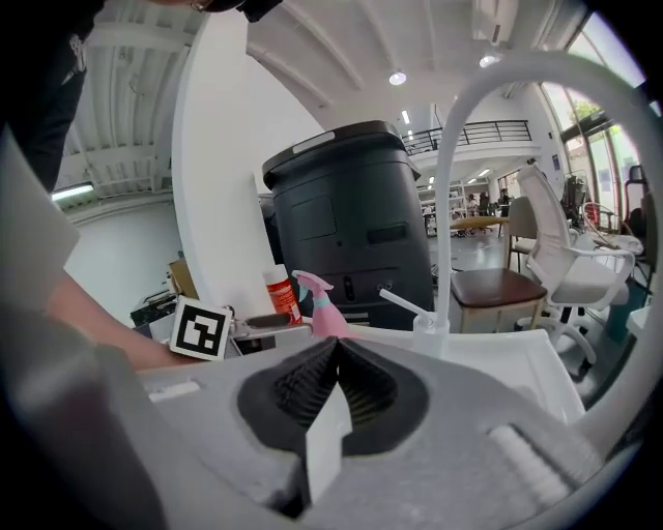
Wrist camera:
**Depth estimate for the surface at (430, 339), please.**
About 7.8 in

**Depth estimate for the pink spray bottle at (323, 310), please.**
About 11.5 in

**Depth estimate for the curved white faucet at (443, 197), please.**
About 5.4 in

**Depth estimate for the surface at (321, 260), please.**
About 20.6 in

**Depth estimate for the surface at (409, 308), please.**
About 8.5 in

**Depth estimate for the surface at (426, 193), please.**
About 178.6 in

